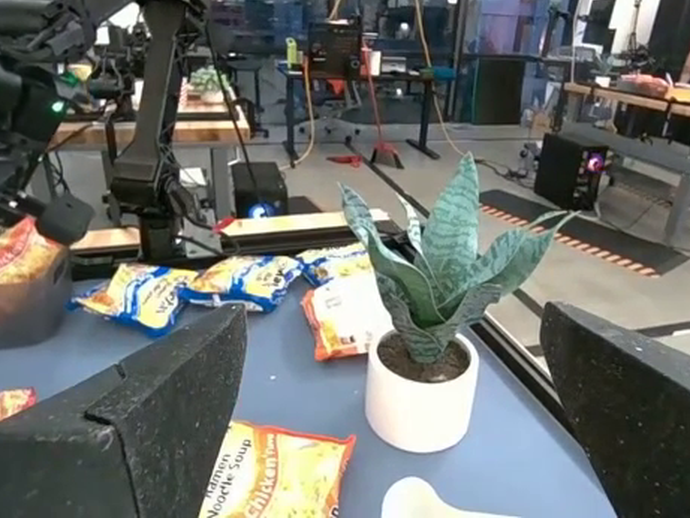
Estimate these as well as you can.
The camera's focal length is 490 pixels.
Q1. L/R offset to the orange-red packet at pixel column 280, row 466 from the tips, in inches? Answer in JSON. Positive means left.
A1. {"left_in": 2.7}

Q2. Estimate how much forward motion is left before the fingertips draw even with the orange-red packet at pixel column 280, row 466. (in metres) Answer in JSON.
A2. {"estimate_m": 0.185}

